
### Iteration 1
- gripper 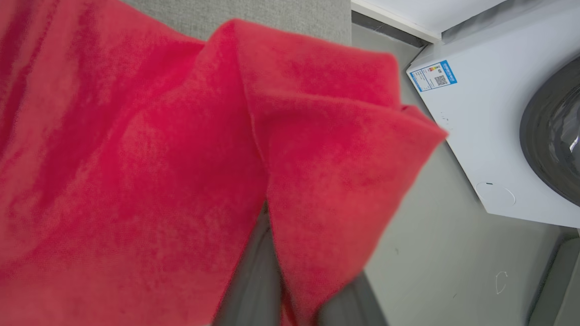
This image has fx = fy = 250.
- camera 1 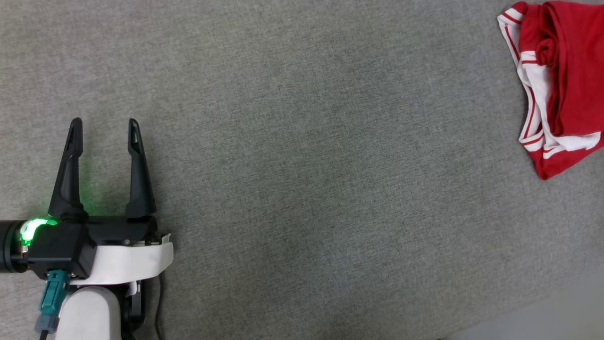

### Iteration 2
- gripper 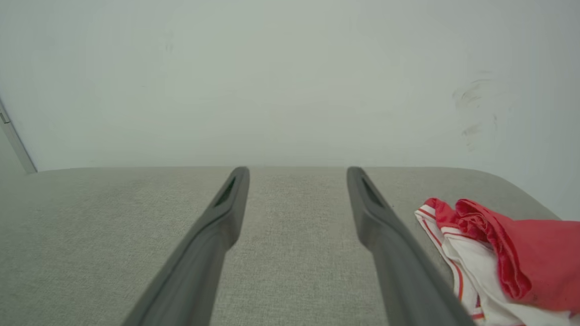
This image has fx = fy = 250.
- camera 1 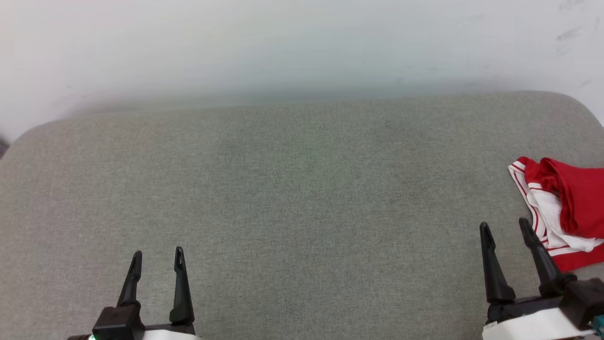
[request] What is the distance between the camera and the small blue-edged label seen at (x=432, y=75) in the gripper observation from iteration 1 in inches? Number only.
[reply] 26.3
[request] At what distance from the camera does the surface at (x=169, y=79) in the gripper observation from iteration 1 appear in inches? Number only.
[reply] 4.6
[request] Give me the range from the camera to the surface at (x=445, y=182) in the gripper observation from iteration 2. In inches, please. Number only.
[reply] 16.6
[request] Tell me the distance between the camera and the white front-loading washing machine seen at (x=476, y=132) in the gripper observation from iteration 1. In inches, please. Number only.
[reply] 25.5
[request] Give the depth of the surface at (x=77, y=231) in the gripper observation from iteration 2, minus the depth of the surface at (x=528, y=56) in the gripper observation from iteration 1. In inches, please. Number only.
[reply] -6.9
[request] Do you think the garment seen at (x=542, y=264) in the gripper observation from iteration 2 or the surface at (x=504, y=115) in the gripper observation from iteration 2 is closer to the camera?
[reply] garment seen at (x=542, y=264) in the gripper observation from iteration 2
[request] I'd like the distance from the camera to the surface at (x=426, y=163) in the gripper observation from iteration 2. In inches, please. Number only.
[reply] 25.7
